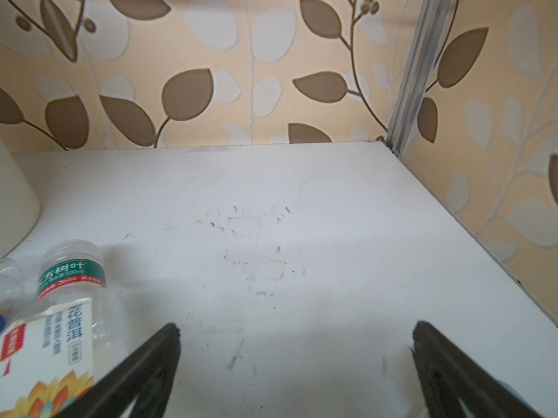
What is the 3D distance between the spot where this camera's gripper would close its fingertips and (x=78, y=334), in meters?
0.131

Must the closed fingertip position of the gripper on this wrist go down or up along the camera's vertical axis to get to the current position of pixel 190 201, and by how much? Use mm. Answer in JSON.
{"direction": "up", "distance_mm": 59}

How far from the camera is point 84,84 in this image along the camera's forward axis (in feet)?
1.352

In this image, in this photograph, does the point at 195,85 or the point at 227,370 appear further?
the point at 195,85

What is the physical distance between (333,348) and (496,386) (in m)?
0.152

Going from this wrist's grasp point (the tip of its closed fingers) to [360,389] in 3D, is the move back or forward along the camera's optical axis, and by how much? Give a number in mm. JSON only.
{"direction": "forward", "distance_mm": 78}

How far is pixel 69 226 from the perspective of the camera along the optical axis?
30.2cm

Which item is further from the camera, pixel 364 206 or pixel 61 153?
pixel 61 153

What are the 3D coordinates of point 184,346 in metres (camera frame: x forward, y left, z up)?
(0.201, 0.077, -0.106)

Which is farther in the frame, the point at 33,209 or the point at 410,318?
the point at 33,209

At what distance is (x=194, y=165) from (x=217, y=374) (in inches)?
12.18

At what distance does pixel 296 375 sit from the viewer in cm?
18.2

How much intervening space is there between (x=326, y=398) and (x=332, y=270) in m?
0.109

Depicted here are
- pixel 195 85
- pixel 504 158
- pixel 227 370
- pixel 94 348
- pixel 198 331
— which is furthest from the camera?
pixel 195 85

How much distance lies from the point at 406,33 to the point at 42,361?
57.9cm

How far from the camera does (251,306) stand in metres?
0.226

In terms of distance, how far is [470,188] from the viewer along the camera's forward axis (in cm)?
35.1

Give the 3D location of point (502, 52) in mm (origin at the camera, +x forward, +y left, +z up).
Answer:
(291, -300, 197)

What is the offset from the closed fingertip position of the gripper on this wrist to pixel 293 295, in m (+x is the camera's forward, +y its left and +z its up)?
(0.137, -0.008, -0.030)

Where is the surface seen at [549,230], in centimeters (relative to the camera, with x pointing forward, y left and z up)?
(25.2, -31.6, -2.4)

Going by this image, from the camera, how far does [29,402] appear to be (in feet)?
0.387

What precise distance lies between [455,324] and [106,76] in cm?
58.0

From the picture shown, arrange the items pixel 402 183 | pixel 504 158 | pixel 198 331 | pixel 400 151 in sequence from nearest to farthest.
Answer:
1. pixel 198 331
2. pixel 504 158
3. pixel 402 183
4. pixel 400 151

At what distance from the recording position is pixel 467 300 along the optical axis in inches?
8.78

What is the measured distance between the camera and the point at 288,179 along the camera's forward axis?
385mm

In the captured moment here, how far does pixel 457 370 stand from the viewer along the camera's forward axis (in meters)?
0.066

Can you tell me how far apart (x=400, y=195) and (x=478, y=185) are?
0.115 m
